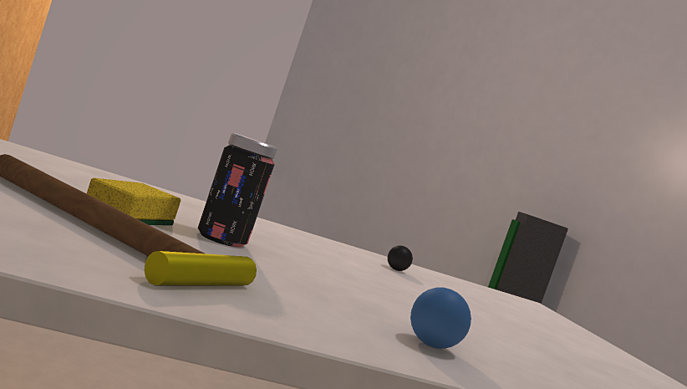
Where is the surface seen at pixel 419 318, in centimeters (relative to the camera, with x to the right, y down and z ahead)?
(6.9, 11.4, 60.5)

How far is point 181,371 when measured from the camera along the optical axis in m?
2.739

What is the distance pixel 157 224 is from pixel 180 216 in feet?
0.368

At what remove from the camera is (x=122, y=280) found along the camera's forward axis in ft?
1.636

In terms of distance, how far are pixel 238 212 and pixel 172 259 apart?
0.823ft

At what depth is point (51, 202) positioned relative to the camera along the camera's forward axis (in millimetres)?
661

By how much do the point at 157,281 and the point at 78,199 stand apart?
18.0 centimetres

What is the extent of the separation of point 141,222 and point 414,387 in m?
0.285

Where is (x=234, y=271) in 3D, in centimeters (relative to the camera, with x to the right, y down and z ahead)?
(-9.5, 6.7, 57.5)

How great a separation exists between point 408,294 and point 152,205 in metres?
0.342

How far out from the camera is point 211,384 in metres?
2.705

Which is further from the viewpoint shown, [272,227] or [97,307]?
[272,227]

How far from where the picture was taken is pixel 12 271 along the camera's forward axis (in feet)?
1.435

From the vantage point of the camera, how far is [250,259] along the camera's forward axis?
1.978 feet

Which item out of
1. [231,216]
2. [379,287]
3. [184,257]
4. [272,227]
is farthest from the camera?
[272,227]

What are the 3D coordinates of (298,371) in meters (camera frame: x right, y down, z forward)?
(-0.033, 0.130, 0.484)

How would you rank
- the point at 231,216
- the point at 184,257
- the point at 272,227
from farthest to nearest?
the point at 272,227 → the point at 231,216 → the point at 184,257

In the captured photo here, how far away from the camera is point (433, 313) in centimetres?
59.7

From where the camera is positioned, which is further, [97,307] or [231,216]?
[231,216]

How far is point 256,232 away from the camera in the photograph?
940mm

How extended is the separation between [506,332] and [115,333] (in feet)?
1.732

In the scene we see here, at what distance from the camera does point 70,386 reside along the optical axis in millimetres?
2291

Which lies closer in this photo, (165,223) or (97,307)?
(97,307)
